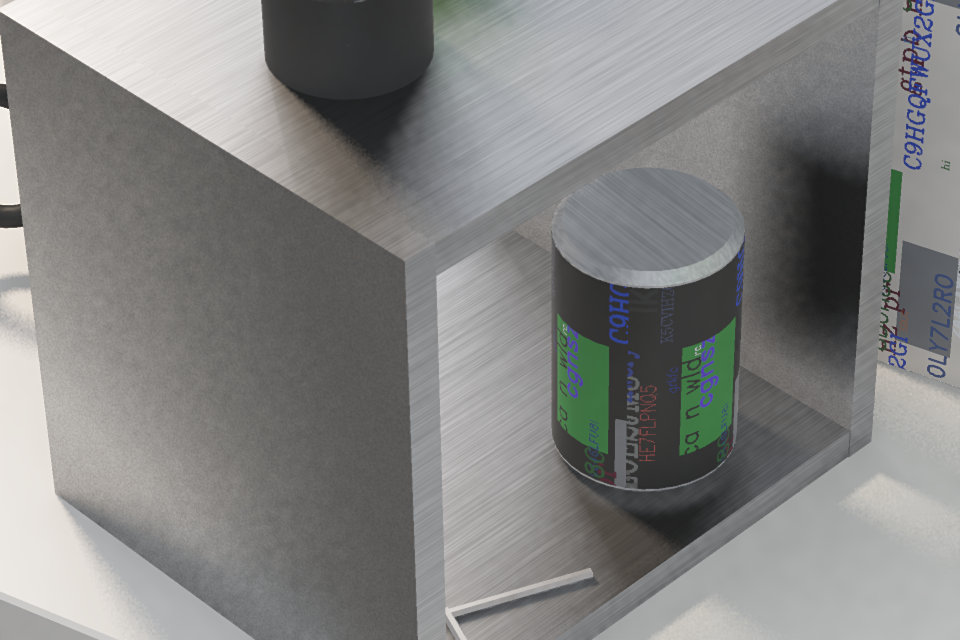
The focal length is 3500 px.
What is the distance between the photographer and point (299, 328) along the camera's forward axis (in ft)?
3.968

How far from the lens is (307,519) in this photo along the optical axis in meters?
1.266

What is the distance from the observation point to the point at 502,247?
1506mm

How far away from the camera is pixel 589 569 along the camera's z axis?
134.1 cm

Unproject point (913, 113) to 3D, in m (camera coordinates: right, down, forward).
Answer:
(0.171, -0.081, 1.380)

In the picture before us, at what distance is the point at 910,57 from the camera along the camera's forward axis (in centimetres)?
136.6

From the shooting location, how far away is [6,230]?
1.544 m

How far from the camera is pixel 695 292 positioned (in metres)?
1.318

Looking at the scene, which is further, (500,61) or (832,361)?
(832,361)

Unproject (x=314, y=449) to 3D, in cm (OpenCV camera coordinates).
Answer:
(-5.9, 4.6, 124.0)

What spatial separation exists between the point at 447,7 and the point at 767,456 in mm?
250

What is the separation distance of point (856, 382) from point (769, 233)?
0.226 feet

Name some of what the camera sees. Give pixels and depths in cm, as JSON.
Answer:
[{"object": "can", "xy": [646, 328], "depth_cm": 132.4}]

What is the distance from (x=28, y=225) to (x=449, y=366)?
20.8 centimetres

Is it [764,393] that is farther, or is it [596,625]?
[764,393]

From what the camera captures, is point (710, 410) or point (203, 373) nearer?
point (203, 373)

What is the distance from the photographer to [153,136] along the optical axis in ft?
4.010

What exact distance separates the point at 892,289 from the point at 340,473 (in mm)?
306
